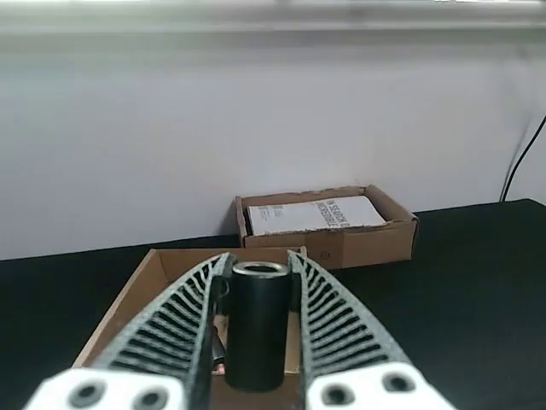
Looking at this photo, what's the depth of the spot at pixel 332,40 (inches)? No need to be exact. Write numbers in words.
sixteen inches
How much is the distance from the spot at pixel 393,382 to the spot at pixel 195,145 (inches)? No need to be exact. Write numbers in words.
sixteen inches
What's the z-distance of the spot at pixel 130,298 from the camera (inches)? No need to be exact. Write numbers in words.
twelve inches
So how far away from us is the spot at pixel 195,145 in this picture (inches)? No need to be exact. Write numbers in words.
eighteen inches
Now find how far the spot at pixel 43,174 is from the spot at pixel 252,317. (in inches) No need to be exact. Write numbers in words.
sixteen inches
